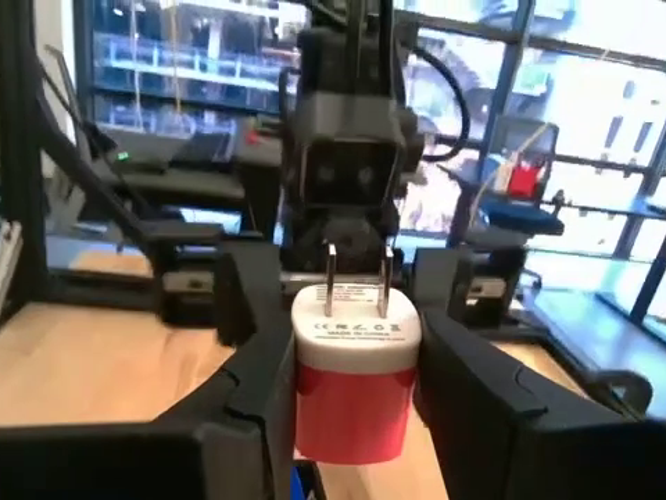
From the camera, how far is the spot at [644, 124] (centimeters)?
362.6 centimeters
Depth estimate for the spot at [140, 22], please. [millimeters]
2982 millimeters
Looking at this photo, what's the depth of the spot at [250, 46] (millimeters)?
3079 millimeters
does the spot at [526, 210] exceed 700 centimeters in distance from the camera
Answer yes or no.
no
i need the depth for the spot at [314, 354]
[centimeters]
9.3 centimeters
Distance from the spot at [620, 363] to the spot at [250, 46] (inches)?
117.9 inches
